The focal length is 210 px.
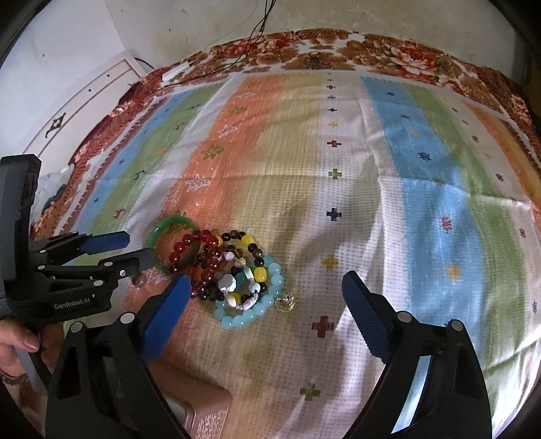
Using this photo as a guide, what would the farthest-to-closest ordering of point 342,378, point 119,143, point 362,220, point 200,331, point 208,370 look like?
point 119,143 > point 362,220 > point 200,331 > point 208,370 > point 342,378

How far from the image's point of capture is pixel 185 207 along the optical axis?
26.4cm

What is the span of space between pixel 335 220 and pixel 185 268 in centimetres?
17.0

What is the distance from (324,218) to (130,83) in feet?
4.106

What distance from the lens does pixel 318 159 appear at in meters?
0.259

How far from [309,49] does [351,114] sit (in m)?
0.476

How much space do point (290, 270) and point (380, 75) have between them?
578 mm

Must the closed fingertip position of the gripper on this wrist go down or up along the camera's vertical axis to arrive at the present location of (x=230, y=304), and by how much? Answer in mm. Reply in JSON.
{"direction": "down", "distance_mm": 35}

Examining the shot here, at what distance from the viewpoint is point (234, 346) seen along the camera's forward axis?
16.0 centimetres

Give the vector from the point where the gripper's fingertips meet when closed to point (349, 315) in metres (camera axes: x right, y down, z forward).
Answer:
(0.066, 0.043, 0.024)

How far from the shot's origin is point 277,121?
332 millimetres

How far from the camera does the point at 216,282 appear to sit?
19.5 centimetres

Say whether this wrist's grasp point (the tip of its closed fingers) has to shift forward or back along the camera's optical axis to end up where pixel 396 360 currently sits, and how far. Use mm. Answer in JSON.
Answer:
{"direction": "back", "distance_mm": 83}

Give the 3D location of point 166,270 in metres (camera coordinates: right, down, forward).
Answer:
(-0.121, 0.058, 0.217)

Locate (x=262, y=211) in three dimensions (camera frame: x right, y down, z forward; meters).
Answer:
(-0.009, -0.011, 0.234)

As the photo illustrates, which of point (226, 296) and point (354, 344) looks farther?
point (226, 296)

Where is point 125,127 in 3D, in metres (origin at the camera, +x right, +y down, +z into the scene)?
(-0.489, -0.317, 0.526)

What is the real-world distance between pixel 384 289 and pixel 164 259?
240 millimetres

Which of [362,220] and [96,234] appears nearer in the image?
[362,220]

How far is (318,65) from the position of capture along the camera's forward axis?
0.486 meters

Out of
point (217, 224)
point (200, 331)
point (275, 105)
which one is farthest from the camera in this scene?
point (275, 105)

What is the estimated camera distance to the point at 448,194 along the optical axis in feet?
0.615

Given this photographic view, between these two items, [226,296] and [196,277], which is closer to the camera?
[226,296]

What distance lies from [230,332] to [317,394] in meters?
0.096

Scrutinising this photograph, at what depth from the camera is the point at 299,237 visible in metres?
0.207

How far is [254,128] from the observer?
33.2 centimetres

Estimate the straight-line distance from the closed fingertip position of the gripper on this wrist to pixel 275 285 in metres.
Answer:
0.060
